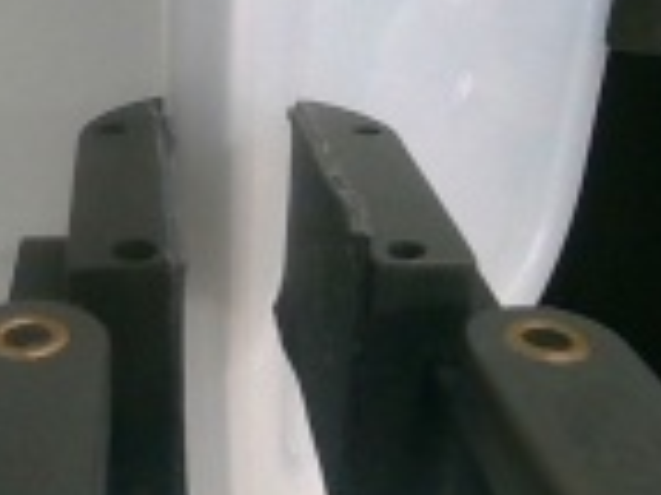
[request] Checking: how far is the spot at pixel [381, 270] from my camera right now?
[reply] Roughly 81 mm from the viewpoint.
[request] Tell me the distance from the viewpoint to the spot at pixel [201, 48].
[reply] Maybe 108 mm.
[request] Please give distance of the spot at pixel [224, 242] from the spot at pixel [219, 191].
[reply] The distance is about 6 mm.
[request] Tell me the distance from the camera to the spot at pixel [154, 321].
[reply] That's 81 mm.
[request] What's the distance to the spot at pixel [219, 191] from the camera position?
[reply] That's 116 mm.
